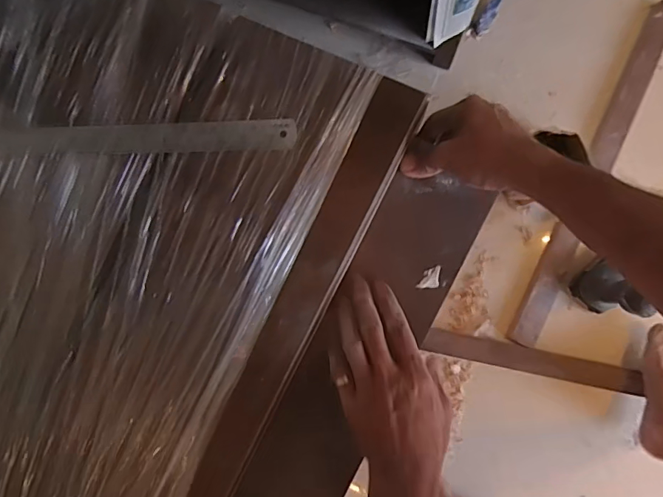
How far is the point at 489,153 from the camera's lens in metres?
0.36

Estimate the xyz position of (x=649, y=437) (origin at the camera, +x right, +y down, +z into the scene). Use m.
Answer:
(0.574, 0.343, 0.839)

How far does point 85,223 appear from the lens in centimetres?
43.0

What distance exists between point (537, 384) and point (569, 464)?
6.84 inches

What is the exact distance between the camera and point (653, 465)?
0.92m

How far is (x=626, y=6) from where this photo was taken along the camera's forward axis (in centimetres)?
92.8

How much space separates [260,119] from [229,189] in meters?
0.07

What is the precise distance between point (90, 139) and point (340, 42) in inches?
27.84

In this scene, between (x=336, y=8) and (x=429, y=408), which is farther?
(x=336, y=8)

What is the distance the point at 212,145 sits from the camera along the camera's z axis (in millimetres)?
422

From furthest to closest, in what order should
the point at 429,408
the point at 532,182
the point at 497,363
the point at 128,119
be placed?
the point at 497,363, the point at 128,119, the point at 429,408, the point at 532,182

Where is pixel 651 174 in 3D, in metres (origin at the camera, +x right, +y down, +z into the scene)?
(0.621, -0.145, 0.902)

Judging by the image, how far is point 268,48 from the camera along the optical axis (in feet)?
1.36

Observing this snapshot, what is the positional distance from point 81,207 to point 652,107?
3.388ft

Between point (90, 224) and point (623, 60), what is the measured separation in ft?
3.39

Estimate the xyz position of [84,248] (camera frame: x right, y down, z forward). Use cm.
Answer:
(-24.7, 0.0, 42.7)

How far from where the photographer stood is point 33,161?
434mm

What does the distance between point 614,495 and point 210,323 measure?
955 millimetres

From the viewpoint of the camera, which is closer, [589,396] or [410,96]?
[410,96]

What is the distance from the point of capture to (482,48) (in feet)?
3.13

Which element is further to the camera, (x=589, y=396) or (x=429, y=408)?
(x=589, y=396)

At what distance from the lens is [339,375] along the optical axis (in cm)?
41.9

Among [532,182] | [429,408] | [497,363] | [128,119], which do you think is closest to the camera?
[532,182]
